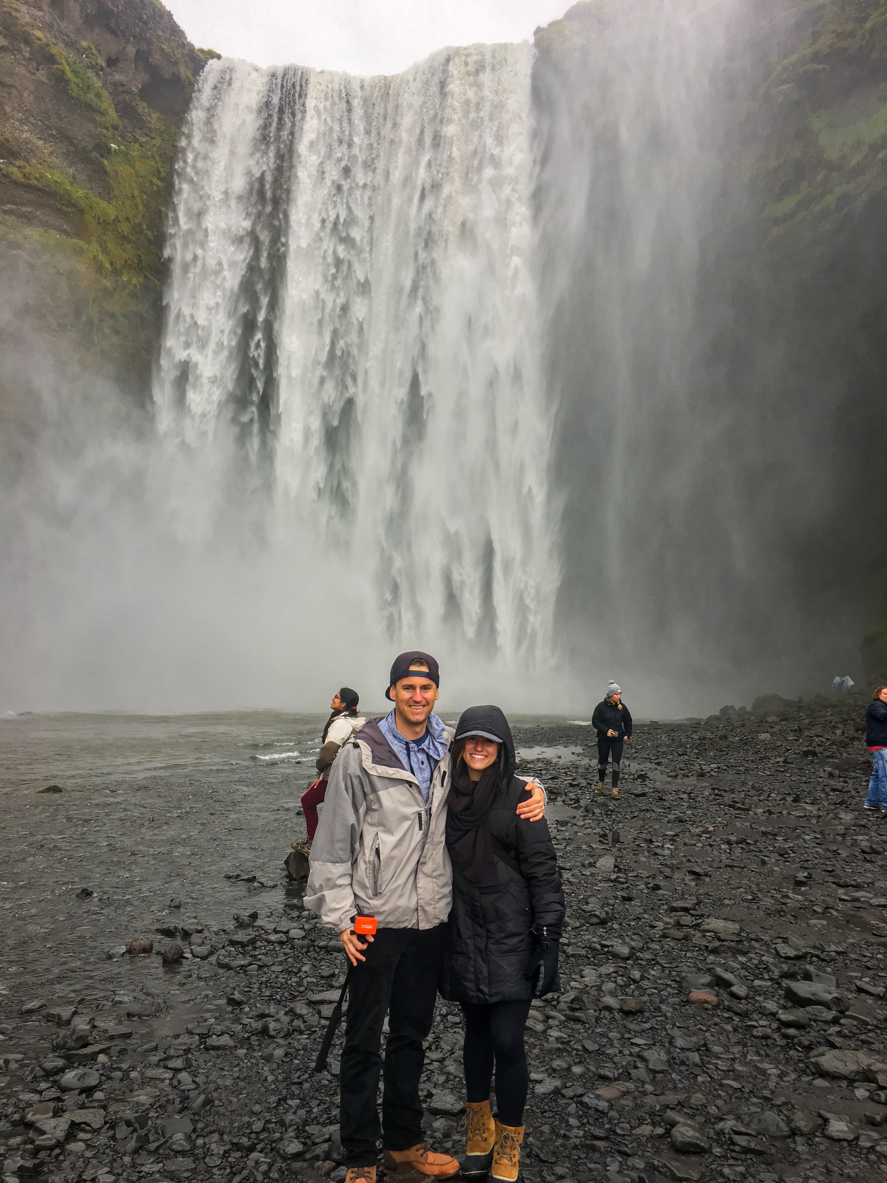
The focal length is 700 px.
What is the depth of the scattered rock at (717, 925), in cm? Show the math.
Edges: (701, 922), (740, 932)
Physical span: about 36.0 cm
Span in the image = sqrt((740 - 701)^2 + (932 - 922)^2) = 40 px
Distance = focal length * physical span / span in the image = 700 * 36.0 / 40 = 630.0 cm
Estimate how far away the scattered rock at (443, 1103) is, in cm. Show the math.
Edges: (428, 1102), (465, 1102)
Physical span: about 20.2 cm
Span in the image = 465 - 428 = 37 px
Distance = focal length * physical span / span in the image = 700 * 20.2 / 37 = 382.2 cm
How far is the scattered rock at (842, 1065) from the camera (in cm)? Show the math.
Edges: (810, 1061), (871, 1065)
Physical span: about 36.7 cm
Span in the image = sqrt((871 - 810)^2 + (1065 - 1061)^2) = 61 px
Distance = focal length * physical span / span in the image = 700 * 36.7 / 61 = 421.1 cm
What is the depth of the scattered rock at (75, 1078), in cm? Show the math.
Edges: (56, 1080), (100, 1080)
Physical span: about 24.7 cm
Span in the image = 100 - 56 = 44 px
Distance = focal length * physical span / span in the image = 700 * 24.7 / 44 = 393.0 cm
